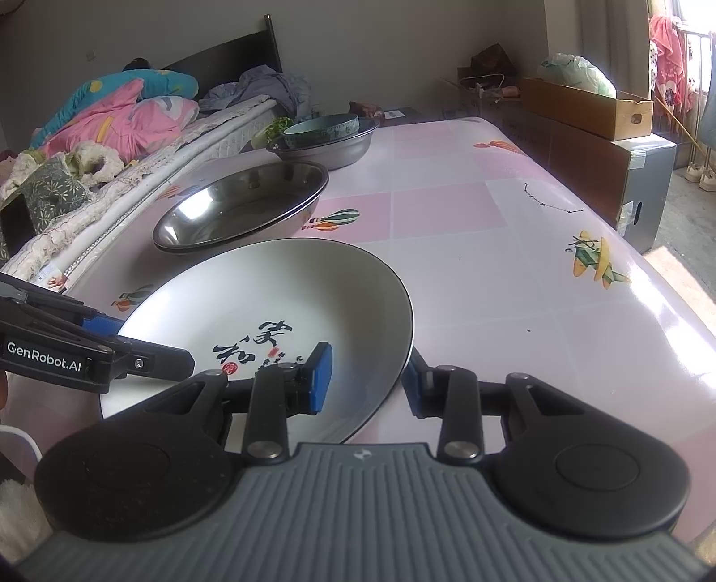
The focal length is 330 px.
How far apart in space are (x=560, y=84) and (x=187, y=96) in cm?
148.5

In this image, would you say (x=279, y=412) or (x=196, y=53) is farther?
(x=196, y=53)

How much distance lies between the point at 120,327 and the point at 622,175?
1021mm

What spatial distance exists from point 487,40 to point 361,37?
2.480 feet

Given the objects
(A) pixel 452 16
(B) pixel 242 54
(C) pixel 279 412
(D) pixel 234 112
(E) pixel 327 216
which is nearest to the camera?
(C) pixel 279 412

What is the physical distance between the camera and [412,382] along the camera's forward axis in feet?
0.33

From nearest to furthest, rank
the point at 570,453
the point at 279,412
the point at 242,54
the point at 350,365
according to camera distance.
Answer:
the point at 570,453 < the point at 279,412 < the point at 350,365 < the point at 242,54

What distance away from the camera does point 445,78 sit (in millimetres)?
1739

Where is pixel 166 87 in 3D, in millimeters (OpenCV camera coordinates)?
(-831, -782, 1084)

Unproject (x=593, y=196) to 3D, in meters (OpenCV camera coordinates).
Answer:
(0.681, -0.225, 0.800)

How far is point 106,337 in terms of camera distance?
4.85 inches

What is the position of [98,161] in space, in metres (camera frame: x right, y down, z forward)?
(-0.672, -0.283, 0.623)

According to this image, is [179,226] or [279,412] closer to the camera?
[279,412]

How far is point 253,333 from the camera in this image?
0.627ft

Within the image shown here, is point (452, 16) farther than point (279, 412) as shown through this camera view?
Yes

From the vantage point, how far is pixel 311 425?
13.8cm

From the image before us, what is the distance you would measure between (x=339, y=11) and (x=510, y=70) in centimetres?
103.0

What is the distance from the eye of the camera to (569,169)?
0.86 m

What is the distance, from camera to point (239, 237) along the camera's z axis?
25.8cm

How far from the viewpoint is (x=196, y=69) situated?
164.7 centimetres

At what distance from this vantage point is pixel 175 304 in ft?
0.64

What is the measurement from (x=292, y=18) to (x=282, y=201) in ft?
6.12

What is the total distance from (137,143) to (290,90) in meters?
0.98
